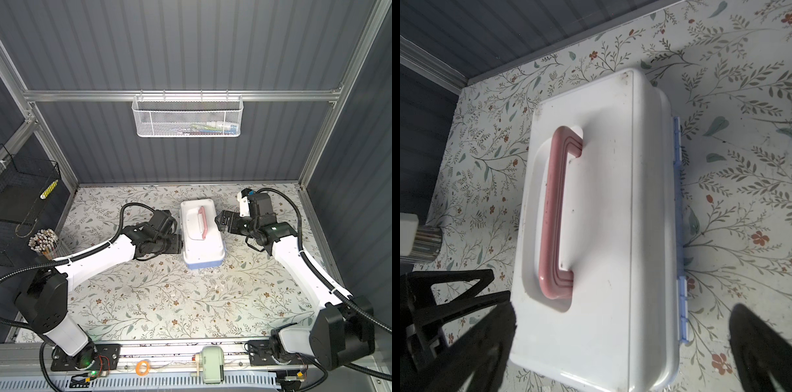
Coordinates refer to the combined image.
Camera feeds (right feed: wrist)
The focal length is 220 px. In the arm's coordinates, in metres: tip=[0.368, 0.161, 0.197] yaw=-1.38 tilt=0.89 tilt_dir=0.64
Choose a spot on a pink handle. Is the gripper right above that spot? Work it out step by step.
Pink handle: at (557, 217)
Spot straight below the gripper: (674, 294)
Offset right in the picture: about -0.068 m
Offset up in the picture: about 0.052 m
Picture right, in the arm's axes = (cos(yaw), sin(yaw)) = (cos(-1.38), sin(-1.38)) = (0.190, -0.982)
Picture up, in the arm's axes = (-sin(yaw), cos(yaw)) = (0.982, 0.190)
Move = offset right * picture right + offset up * picture up = -0.068 * (0.190, -0.982) + 0.052 * (0.982, 0.190) = (0.038, 0.077) m
New position = tip + move = (0.368, 0.161) + (0.038, 0.077) = (0.406, 0.238) m
Distance to move = sqrt(0.038^2 + 0.077^2) = 0.086 m
Lined up (within 0.02 m)? 0.086 >= 0.02, so no
